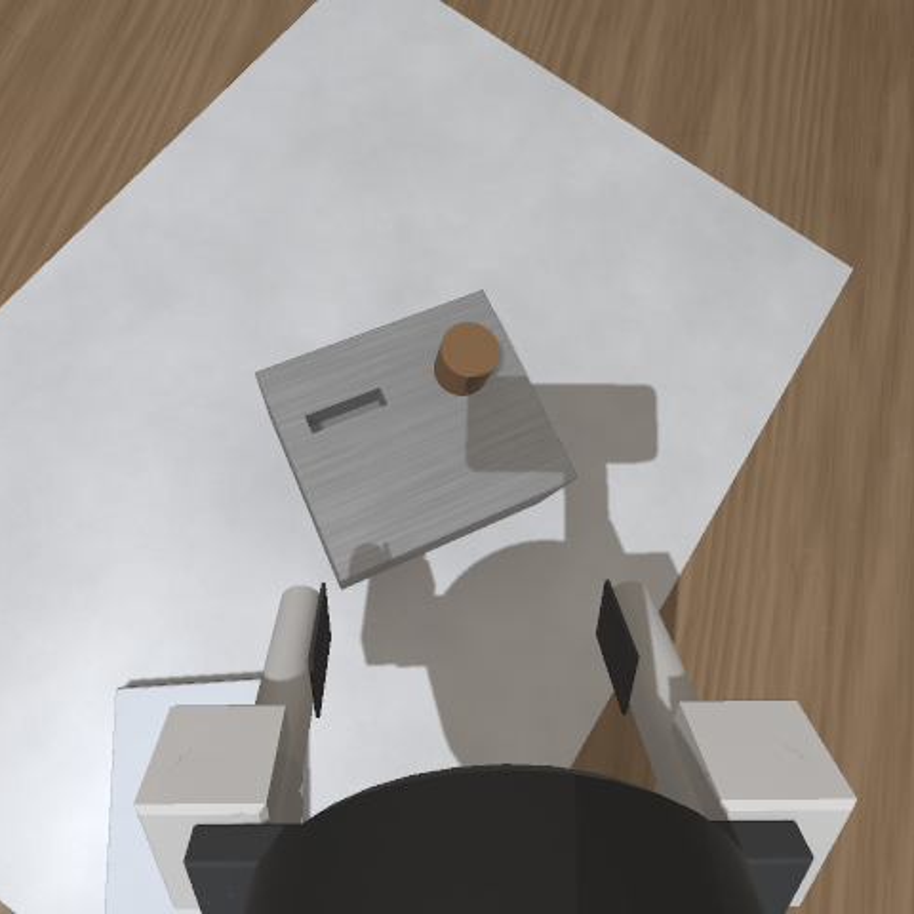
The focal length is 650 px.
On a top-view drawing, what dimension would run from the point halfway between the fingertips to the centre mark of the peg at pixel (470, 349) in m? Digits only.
0.081
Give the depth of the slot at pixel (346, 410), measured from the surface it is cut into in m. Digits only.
0.013
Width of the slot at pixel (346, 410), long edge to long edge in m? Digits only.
0.006
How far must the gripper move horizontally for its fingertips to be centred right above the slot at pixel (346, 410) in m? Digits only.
0.070
